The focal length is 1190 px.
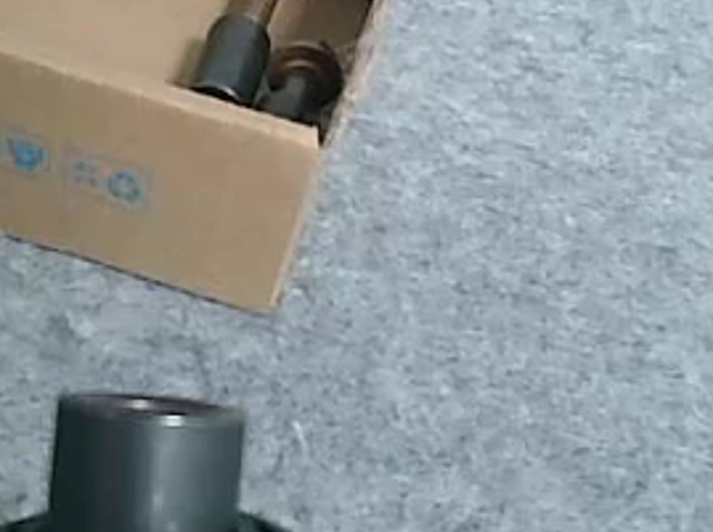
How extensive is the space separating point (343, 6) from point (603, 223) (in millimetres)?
106

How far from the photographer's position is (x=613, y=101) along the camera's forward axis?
0.373m

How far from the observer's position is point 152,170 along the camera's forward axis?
0.815 ft

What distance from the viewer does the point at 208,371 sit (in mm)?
256

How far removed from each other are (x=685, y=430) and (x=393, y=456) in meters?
0.071

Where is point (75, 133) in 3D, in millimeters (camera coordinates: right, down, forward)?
(-58, -28, 246)

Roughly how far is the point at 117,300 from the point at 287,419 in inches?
1.90

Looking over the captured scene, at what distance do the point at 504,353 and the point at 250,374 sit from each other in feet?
0.204

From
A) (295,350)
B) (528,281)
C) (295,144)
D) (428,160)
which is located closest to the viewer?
(295,144)

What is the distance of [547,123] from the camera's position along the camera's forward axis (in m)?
0.356

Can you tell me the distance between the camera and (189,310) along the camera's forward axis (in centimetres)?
26.8

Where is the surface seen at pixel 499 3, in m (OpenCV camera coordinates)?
(0.045, -0.084, 0.399)

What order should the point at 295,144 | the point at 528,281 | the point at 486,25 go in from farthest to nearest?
the point at 486,25 > the point at 528,281 > the point at 295,144

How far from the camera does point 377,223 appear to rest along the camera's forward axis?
0.306 meters

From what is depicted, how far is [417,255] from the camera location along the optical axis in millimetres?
301

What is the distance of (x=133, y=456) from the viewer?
0.115 meters

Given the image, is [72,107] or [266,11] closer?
[72,107]

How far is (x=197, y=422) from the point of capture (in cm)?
11.7

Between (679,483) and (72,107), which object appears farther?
(679,483)

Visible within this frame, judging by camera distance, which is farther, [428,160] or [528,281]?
[428,160]

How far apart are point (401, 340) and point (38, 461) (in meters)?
0.091

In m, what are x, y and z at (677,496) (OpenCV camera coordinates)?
(0.068, 0.049, 0.264)

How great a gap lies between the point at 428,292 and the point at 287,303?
0.118 feet
